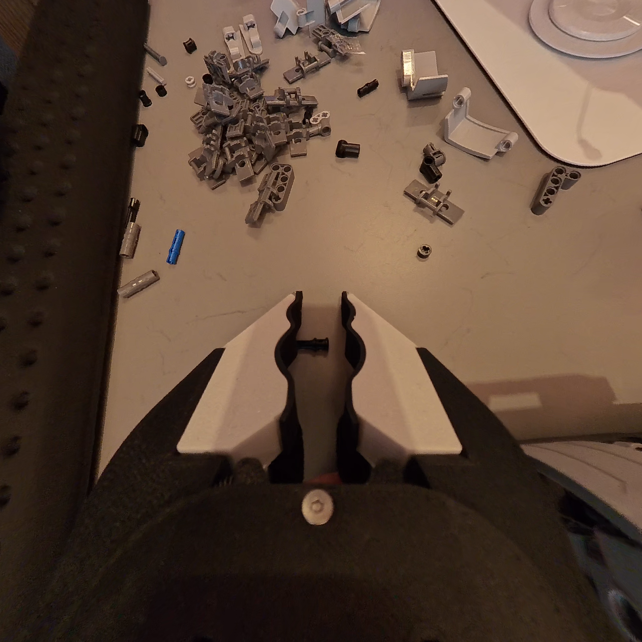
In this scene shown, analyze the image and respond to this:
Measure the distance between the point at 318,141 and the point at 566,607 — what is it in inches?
9.21

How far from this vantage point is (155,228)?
0.186 meters

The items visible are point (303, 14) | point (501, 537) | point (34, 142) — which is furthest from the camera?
point (303, 14)

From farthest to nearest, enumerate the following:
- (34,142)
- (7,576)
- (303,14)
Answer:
(303,14) → (34,142) → (7,576)

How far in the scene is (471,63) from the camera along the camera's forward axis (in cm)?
20.0

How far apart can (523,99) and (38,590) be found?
379mm

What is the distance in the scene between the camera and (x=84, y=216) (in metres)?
0.169

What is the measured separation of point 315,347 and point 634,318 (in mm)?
169

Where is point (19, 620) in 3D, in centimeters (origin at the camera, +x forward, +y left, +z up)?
(11.3, 12.7, -12.6)

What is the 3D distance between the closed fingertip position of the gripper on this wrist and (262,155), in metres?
0.116

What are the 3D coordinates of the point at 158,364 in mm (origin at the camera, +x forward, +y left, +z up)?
(159, 96, -26)

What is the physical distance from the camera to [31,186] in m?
0.177

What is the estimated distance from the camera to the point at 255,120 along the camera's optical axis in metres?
0.180

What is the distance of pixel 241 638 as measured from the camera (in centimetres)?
3.6

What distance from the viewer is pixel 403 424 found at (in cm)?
6.9

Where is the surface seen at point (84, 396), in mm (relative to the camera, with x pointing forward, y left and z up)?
(145, 127, -41)

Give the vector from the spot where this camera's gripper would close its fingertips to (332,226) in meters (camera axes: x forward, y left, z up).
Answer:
(0.022, -0.007, 0.046)

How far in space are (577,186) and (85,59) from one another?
36.4 centimetres

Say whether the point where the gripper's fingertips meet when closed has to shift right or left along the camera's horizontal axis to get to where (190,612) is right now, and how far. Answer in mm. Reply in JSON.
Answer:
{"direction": "left", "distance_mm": 19}

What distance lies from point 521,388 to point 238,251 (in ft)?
0.588

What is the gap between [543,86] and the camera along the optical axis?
184 millimetres

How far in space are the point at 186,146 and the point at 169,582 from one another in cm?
24.9

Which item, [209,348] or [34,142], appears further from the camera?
[34,142]

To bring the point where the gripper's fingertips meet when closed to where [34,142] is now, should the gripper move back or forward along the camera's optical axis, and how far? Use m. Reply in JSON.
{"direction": "forward", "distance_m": 0.036}

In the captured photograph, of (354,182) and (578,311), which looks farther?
(354,182)

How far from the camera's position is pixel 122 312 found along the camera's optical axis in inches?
6.70

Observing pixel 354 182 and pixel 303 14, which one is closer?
pixel 354 182
